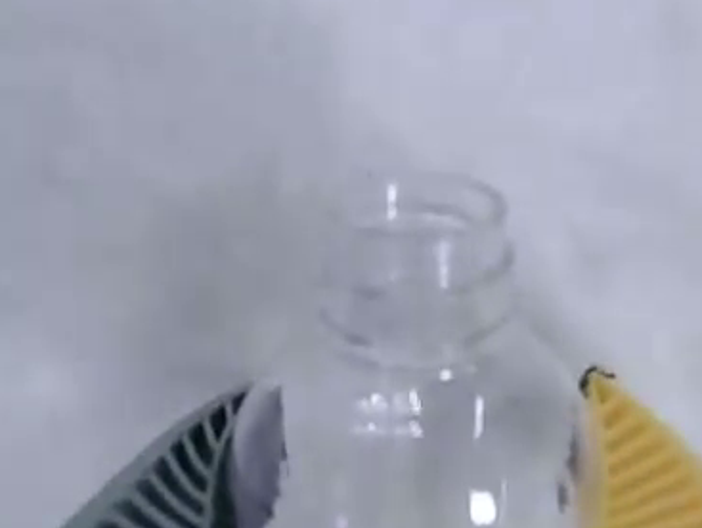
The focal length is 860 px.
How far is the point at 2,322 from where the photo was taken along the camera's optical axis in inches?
5.34

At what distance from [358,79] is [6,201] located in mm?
55

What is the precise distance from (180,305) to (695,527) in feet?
0.26

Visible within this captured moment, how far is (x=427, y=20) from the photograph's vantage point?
0.12 m

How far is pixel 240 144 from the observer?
0.13 m

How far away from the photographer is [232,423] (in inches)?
5.51

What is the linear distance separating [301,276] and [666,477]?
61 millimetres

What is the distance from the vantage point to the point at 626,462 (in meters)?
0.13

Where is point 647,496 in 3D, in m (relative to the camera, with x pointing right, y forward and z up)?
(0.042, 0.121, -0.033)

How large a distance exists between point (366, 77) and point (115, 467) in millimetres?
75

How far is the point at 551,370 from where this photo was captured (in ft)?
0.46

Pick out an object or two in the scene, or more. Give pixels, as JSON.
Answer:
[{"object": "bottle", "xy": [416, 481]}]

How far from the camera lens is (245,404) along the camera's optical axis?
0.14 m

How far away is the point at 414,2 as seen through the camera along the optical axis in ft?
0.39

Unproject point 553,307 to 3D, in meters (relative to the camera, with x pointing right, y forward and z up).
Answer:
(0.031, 0.132, -0.007)
